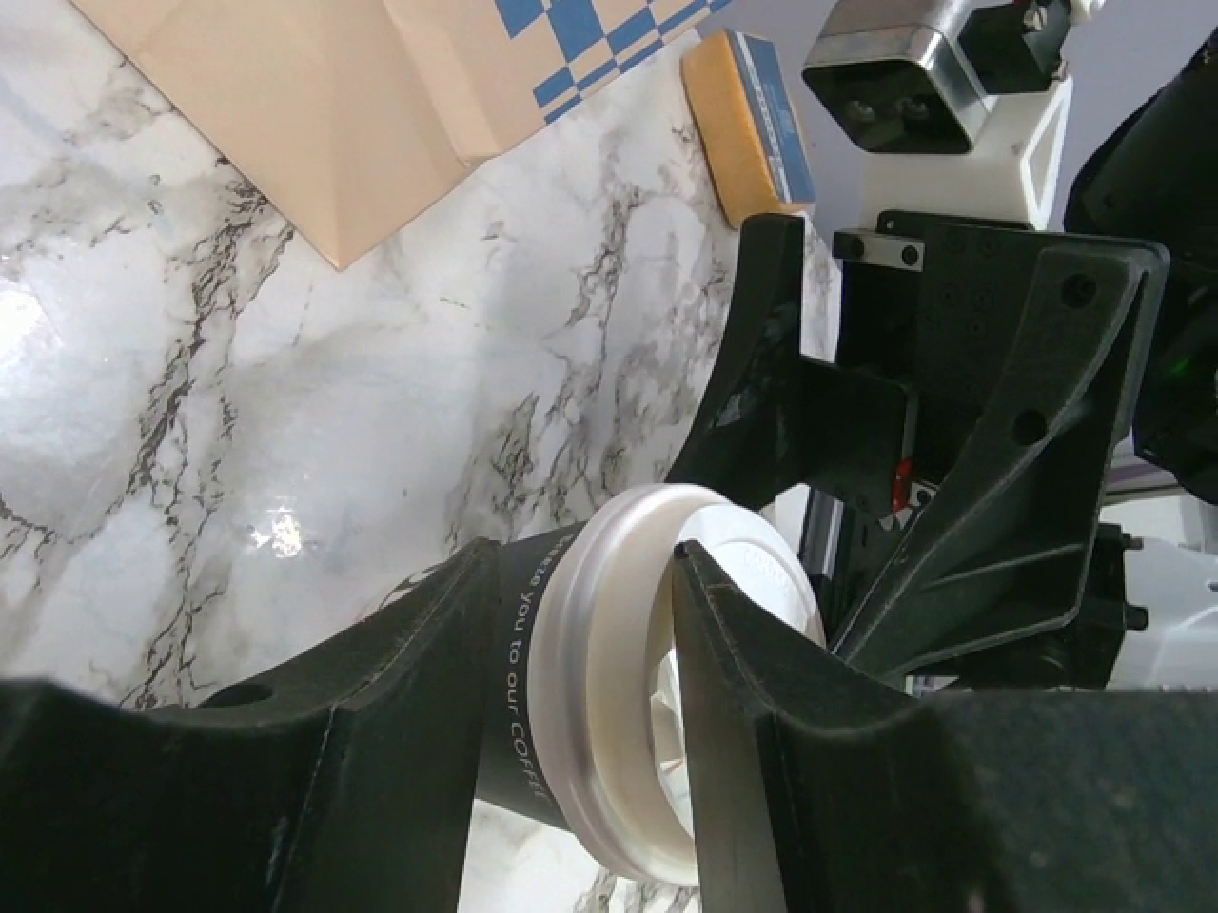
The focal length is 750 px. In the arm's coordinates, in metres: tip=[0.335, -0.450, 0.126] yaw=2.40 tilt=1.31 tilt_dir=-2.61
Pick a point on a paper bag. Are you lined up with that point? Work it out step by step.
Paper bag: at (356, 109)
Where the gripper would land if lowered straight down: (582, 559)
Gap right in the picture ~ -0.034 m
Gap up in the picture ~ 0.123 m
Picture right, in the arm's axes = (cos(yaw), sin(yaw)) = (cos(2.40), sin(2.40)) = (-0.737, 0.675)
Picture up, in the arm's axes = (-sin(yaw), cos(yaw)) = (-0.675, -0.737)
Move = gap right * picture right + gap up * picture up = -0.034 * (-0.737, 0.675) + 0.123 * (-0.675, -0.737) = (-0.058, -0.114) m
Goal = tip + move = (0.335, -0.450) + (-0.058, -0.114) = (0.277, -0.564) m
Distance to move = sqrt((-0.058)**2 + (-0.114)**2) = 0.128 m
Lined up (within 0.02 m)? 0.128 >= 0.02, so no
